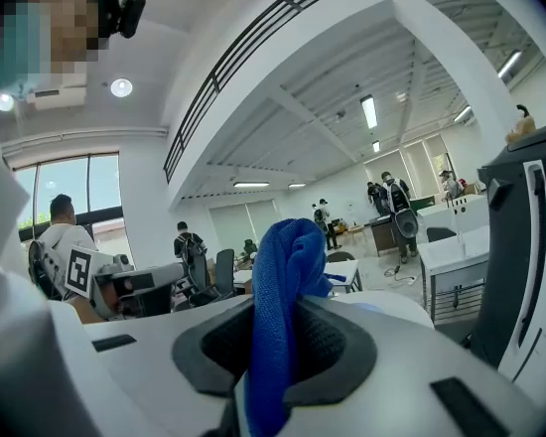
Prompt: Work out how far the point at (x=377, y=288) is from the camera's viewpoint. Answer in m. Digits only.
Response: 1.737

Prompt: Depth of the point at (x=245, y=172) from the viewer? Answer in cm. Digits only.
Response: 355.5

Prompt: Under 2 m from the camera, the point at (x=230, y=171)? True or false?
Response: false

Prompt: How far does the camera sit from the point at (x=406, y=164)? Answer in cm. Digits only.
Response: 371.0

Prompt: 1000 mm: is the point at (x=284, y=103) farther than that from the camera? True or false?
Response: true

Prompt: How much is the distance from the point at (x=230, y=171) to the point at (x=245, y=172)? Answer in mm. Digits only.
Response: 423

